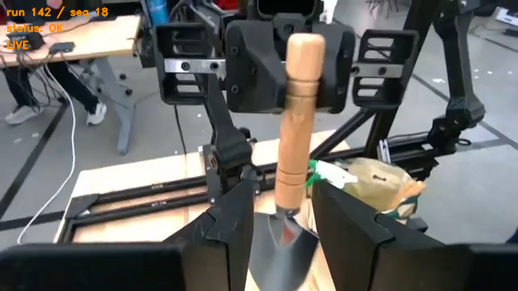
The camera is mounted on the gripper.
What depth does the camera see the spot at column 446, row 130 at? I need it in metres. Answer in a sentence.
The camera depth at the spot at column 446, row 130 is 0.70 m.
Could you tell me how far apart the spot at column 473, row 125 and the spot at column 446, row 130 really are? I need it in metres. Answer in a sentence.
The 3D distance between the spot at column 473, row 125 and the spot at column 446, row 130 comes to 0.06 m.
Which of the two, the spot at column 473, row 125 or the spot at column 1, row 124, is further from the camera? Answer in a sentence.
Depth comparison of the spot at column 473, row 125 and the spot at column 1, row 124: the farther is the spot at column 1, row 124.
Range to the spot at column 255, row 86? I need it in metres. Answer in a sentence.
Seen from the camera, the spot at column 255, row 86 lies at a depth of 0.17 m.
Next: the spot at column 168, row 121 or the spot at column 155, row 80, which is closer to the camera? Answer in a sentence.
Depth-wise, of the spot at column 168, row 121 and the spot at column 155, row 80, the nearer is the spot at column 168, row 121.
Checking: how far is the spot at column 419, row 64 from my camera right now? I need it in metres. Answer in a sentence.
The camera sees the spot at column 419, row 64 at a depth of 3.14 m.
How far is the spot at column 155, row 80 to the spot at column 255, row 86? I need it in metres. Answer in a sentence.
The estimated distance from the spot at column 255, row 86 to the spot at column 155, row 80 is 2.99 m.
